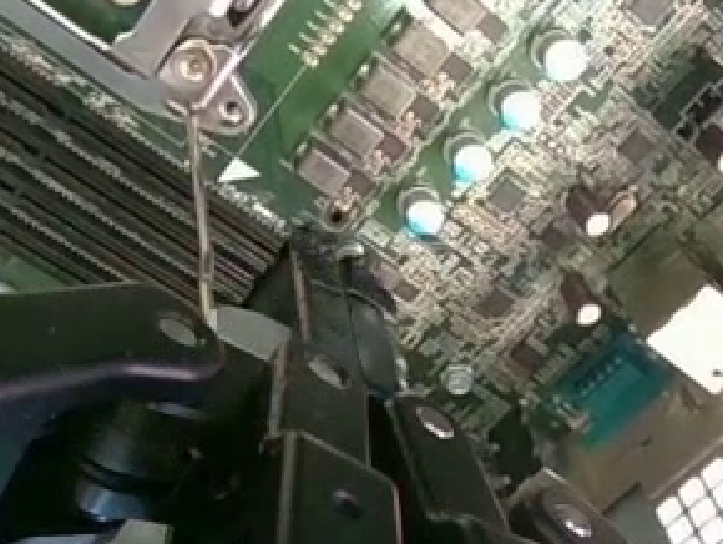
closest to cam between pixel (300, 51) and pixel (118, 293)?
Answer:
The nearer one is pixel (118, 293).
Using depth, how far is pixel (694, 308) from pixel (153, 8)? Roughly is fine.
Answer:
Just about 12 cm.
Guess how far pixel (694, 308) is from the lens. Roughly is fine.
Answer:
I'd estimate 20 cm.
